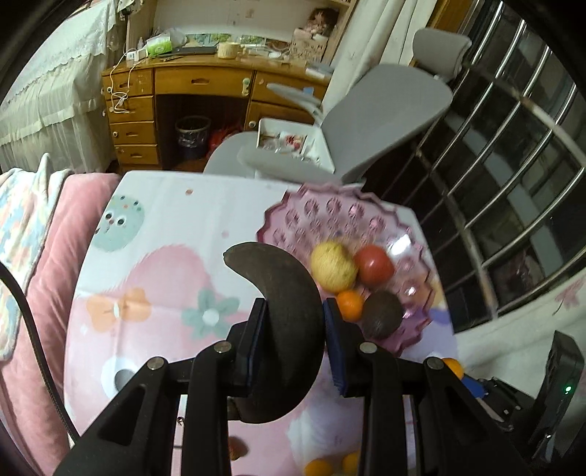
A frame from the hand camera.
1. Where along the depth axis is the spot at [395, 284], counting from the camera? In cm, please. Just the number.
34.2
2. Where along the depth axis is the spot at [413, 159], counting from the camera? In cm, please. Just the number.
67.0
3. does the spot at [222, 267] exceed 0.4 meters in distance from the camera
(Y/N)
N
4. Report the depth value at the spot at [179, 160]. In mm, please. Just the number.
1290
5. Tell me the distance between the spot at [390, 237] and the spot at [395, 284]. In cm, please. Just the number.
8.3
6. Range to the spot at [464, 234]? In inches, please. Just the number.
17.8
